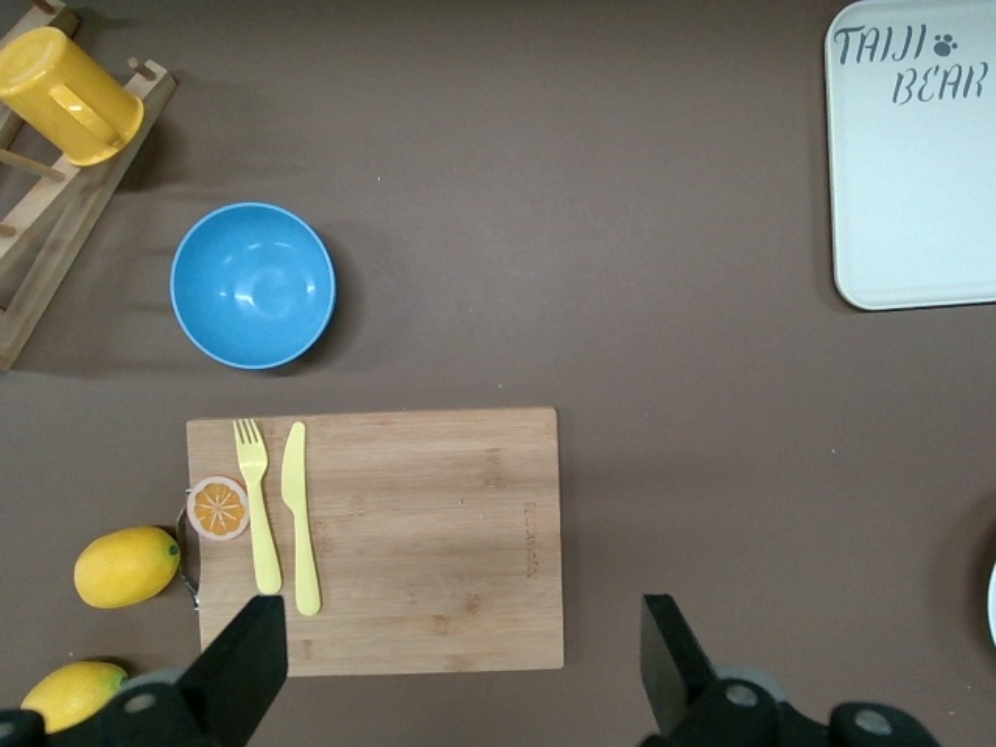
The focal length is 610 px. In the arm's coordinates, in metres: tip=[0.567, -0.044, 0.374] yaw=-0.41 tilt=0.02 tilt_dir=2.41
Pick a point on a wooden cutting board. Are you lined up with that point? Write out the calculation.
Wooden cutting board: pixel (464, 624)
Spot straight below the gripper: (499, 416)
Offset right in the picture ≈ -0.036 m
Offset up in the picture ≈ -0.188 m
Picture right, in the arm's axes = (cos(yaw), sin(yaw)) = (cos(-0.41), sin(-0.41)) = (0.917, -0.399)
Picture up, in the arm's axes = (-sin(yaw), cos(yaw)) = (0.399, 0.917)
Move = offset right × picture right + offset up × picture up = -0.036 × (0.917, -0.399) + (-0.188) × (0.399, 0.917) = (-0.108, -0.158) m
Goal = tip + move = (0.567, -0.044) + (-0.108, -0.158) = (0.459, -0.202) m
Distance to move = √((-0.108)² + (-0.158)²) = 0.191 m
Lined up (within 0.02 m)? 0.191 ≥ 0.02, so no
